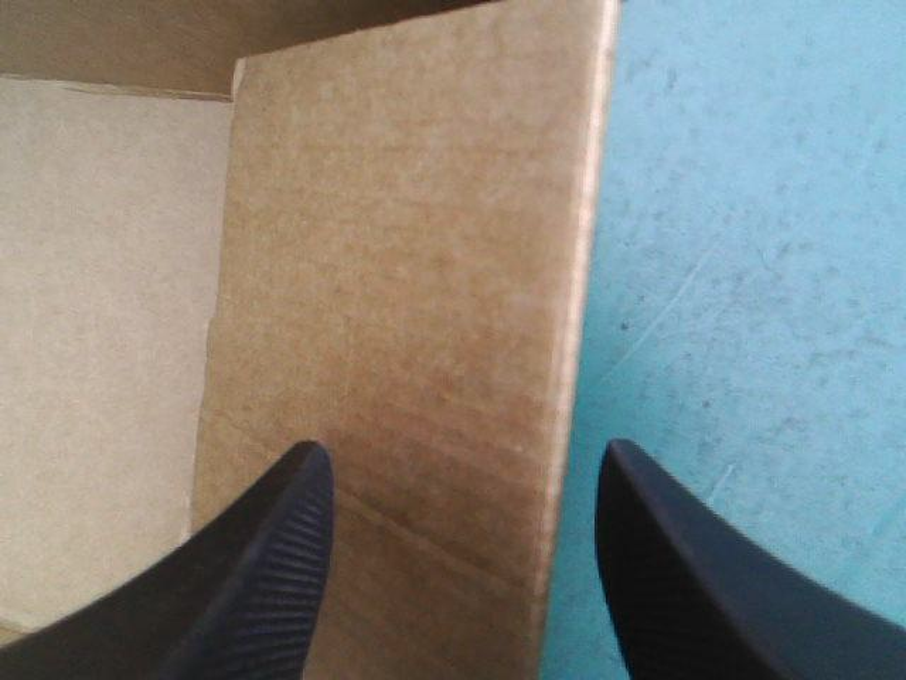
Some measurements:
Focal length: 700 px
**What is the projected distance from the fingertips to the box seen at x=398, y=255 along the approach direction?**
Approximately 14 millimetres.

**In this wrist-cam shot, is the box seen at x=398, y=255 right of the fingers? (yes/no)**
no

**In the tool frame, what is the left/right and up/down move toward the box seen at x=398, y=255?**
11 millimetres left; 39 millimetres up.

